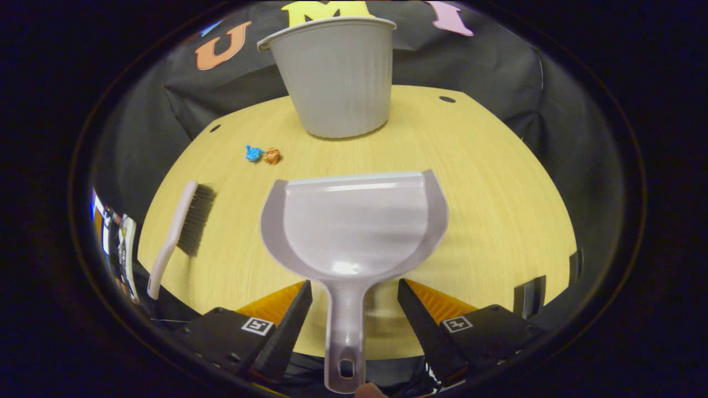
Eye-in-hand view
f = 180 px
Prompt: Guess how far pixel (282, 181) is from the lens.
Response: 8.0 inches

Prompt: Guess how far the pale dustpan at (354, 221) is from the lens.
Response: 7.0 inches

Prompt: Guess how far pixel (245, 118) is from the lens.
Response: 13.7 inches

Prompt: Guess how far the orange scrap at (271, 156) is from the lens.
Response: 8.8 inches

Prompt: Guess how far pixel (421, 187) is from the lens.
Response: 7.3 inches

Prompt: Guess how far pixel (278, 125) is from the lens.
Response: 11.5 inches

